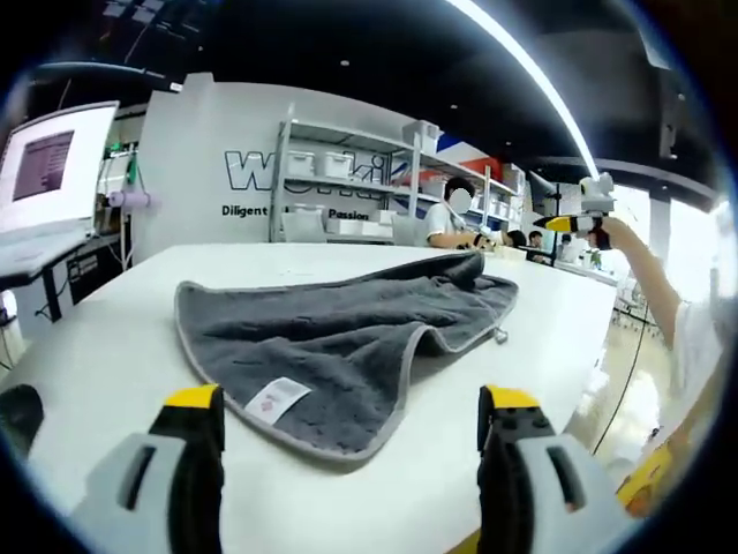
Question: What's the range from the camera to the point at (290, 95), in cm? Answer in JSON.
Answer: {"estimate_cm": 212.4}

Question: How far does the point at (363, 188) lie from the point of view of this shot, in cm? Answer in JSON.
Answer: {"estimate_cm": 262.5}

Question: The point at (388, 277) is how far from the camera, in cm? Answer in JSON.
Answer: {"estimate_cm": 55.7}

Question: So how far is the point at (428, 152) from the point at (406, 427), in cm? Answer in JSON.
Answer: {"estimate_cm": 307.7}

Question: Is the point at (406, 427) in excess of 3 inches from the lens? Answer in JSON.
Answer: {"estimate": true}

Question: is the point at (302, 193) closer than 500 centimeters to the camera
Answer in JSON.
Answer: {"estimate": true}

